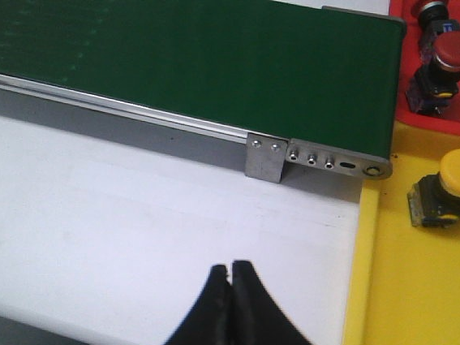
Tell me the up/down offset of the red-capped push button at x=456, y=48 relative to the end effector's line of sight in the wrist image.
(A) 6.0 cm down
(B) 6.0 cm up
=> (B)
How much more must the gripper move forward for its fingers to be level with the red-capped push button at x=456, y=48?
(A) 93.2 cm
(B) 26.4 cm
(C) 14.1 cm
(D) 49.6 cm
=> (B)
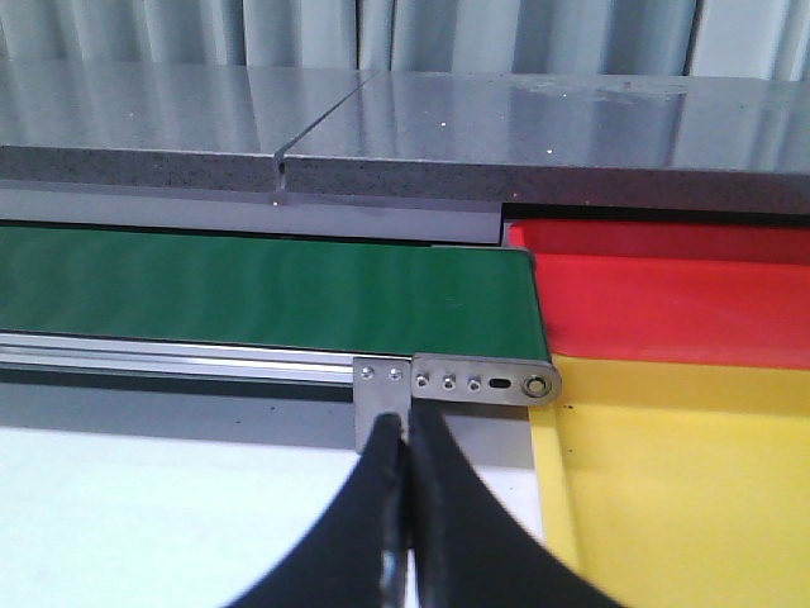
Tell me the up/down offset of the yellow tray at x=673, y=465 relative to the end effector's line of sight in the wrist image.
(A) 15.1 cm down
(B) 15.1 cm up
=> (A)
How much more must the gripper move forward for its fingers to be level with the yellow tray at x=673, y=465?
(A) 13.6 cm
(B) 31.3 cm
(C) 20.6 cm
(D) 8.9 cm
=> (C)
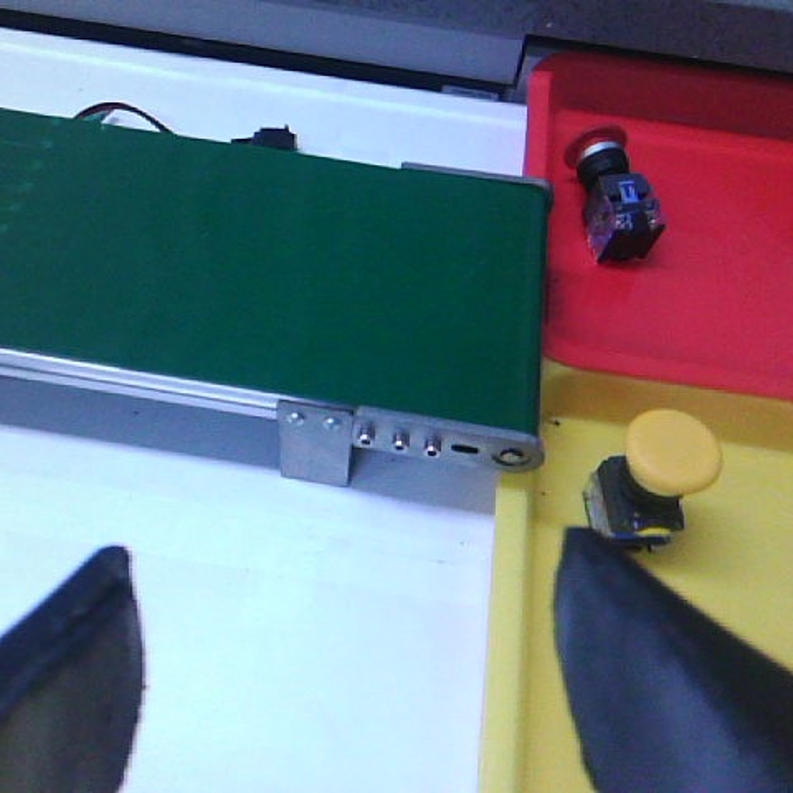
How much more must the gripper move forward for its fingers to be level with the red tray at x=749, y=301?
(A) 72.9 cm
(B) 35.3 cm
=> (B)
